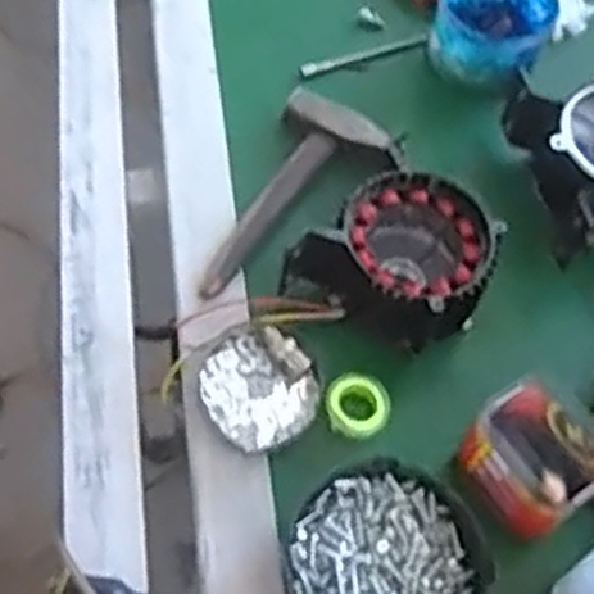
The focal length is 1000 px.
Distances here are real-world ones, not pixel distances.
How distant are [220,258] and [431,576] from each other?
0.317 metres

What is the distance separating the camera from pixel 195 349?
0.868 m

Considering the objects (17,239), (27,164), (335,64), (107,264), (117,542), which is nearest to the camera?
(117,542)

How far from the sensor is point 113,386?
2.847 ft

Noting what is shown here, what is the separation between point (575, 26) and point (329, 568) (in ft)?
2.101

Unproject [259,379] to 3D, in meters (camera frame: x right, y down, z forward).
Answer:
(-0.033, 0.068, 0.864)

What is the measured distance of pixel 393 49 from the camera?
1061mm

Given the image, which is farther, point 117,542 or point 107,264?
point 107,264

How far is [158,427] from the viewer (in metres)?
1.568

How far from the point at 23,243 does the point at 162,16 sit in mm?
813

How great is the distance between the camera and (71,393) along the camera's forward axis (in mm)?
863

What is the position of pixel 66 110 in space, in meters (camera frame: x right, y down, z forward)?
(-0.239, -0.191, 1.004)

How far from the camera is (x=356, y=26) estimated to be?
3.589ft

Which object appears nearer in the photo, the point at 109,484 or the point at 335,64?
the point at 109,484

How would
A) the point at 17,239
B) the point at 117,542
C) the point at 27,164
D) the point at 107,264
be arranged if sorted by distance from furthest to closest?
the point at 27,164 → the point at 17,239 → the point at 107,264 → the point at 117,542

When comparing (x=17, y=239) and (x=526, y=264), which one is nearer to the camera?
(x=526, y=264)

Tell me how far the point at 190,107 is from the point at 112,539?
1.443 feet

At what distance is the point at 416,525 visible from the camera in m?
0.799

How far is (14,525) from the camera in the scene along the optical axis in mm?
1491

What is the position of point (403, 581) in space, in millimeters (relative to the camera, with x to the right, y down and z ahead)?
(75, 206, 784)

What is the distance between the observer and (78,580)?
2.511 feet

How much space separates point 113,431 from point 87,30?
18.28 inches

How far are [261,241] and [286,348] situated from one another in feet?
0.406
